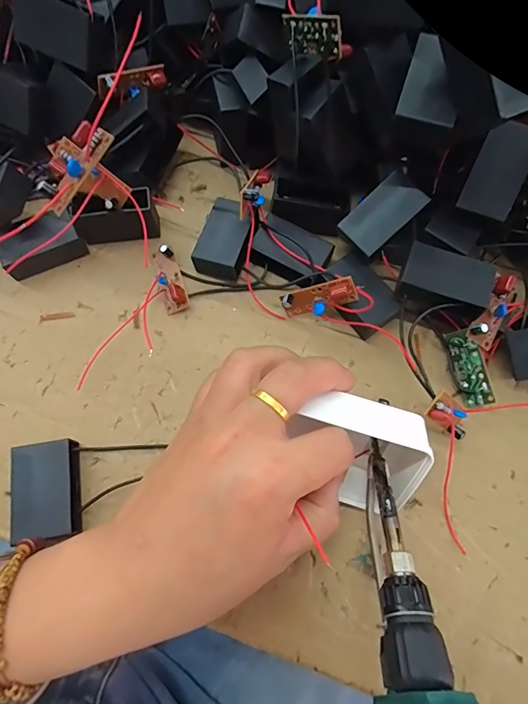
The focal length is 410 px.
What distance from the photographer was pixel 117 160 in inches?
10.15

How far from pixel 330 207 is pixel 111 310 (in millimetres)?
153

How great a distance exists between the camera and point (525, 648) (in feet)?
0.65

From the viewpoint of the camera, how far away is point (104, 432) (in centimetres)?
22.8

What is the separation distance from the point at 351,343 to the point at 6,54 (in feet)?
0.93

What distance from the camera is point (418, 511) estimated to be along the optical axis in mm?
220

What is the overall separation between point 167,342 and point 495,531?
8.32 inches

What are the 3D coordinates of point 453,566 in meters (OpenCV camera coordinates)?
(0.098, 0.111, 0.211)

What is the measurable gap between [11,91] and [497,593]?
0.40 m

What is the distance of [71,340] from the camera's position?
9.78 inches

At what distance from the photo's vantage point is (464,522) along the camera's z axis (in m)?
0.22

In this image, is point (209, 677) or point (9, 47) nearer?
point (9, 47)

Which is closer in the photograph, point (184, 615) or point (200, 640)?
point (184, 615)

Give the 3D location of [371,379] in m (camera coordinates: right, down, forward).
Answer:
(0.064, 0.017, 0.244)

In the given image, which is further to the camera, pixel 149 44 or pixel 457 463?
pixel 149 44

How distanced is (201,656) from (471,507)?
0.899ft

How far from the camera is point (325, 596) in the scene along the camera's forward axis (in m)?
0.21

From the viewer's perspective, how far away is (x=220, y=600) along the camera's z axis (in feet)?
0.50

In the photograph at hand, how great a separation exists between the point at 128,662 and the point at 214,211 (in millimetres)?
354

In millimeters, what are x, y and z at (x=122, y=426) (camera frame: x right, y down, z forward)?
(-80, 42, 232)

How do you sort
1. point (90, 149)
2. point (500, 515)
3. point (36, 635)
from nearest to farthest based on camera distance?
1. point (36, 635)
2. point (90, 149)
3. point (500, 515)

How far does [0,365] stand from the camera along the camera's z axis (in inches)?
9.48

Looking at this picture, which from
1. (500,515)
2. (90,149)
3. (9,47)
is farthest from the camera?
(9,47)
